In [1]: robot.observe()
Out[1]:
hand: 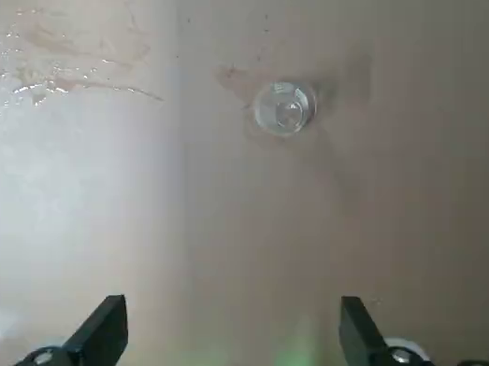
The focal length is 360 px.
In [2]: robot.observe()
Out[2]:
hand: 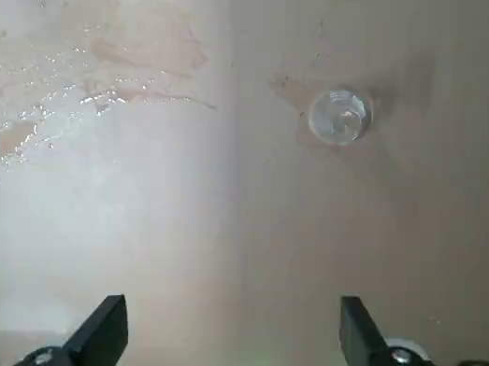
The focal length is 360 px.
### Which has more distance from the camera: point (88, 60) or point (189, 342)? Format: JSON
{"estimate": "point (189, 342)"}

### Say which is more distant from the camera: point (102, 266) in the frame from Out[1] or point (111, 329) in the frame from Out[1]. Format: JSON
{"estimate": "point (102, 266) in the frame from Out[1]"}

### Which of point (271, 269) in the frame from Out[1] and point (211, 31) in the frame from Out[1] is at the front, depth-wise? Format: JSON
{"estimate": "point (211, 31) in the frame from Out[1]"}

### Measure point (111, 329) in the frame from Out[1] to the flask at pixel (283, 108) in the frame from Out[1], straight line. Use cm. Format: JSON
{"estimate_cm": 48.2}

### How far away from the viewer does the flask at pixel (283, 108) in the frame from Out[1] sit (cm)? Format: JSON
{"estimate_cm": 56.7}

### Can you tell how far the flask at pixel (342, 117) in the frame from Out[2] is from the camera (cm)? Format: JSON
{"estimate_cm": 54.8}

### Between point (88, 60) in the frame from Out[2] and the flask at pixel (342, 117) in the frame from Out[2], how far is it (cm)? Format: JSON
{"estimate_cm": 42.1}

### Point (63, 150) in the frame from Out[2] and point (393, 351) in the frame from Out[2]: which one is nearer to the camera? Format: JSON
{"estimate": "point (393, 351) in the frame from Out[2]"}

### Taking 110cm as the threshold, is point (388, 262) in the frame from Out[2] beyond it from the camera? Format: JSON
{"estimate": false}

